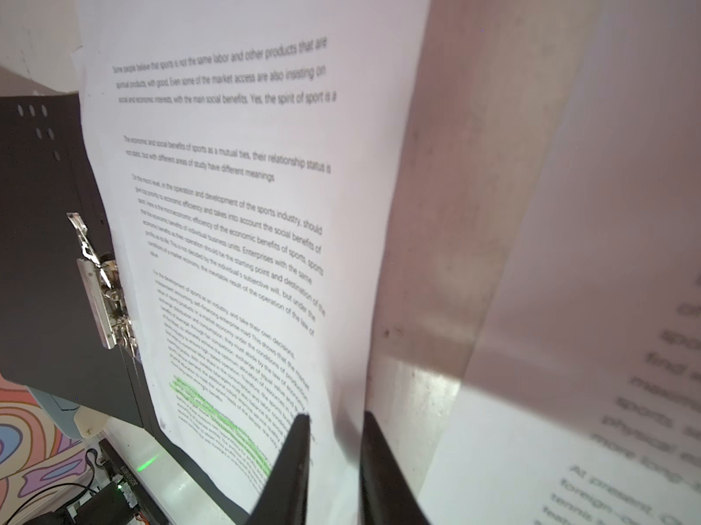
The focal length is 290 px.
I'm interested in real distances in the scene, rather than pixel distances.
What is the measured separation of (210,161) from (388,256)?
87 millimetres

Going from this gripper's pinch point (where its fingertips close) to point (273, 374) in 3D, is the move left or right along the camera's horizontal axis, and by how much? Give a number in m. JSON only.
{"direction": "left", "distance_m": 0.033}

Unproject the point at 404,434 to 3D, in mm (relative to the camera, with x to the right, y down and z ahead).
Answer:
(21, 65, 121)

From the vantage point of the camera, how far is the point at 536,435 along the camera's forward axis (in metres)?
0.09

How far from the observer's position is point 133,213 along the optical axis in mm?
182

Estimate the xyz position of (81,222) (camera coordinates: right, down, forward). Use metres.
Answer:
(-0.225, -0.031, 0.231)

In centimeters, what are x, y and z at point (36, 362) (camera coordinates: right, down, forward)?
(-37.3, 11.1, 32.6)

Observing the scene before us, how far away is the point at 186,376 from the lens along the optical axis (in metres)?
0.21

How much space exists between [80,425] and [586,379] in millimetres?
566

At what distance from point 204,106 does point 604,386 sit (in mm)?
158

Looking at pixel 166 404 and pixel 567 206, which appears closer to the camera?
pixel 567 206

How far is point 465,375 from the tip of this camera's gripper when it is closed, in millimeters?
47

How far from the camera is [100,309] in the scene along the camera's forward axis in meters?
0.21

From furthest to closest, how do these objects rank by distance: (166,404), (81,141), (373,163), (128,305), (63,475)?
(63,475)
(166,404)
(128,305)
(81,141)
(373,163)

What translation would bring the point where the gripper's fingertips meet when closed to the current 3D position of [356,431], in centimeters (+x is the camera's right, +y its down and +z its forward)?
(1.0, 2.1, 3.9)

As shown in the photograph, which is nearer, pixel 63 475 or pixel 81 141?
pixel 81 141

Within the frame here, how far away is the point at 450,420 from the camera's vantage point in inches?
4.22

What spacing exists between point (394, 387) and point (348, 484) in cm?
6.8

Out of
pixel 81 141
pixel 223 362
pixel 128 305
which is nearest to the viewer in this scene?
pixel 223 362

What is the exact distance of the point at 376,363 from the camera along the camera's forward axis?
117 millimetres

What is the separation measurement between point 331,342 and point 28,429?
838 mm

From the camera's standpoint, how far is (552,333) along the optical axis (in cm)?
8.2

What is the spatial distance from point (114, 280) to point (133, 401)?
163mm

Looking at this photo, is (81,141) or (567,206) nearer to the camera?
(567,206)

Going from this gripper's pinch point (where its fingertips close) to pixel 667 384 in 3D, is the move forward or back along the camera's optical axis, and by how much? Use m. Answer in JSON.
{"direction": "back", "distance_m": 0.021}

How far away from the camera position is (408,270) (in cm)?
9.8

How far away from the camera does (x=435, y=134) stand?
0.267 feet
